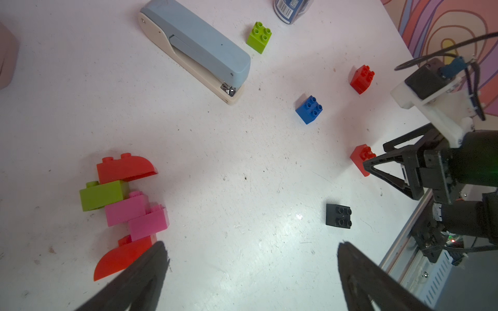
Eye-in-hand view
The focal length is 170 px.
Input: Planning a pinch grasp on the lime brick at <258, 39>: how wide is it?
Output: 3.1 centimeters
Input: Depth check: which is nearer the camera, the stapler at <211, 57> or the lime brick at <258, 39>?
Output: the stapler
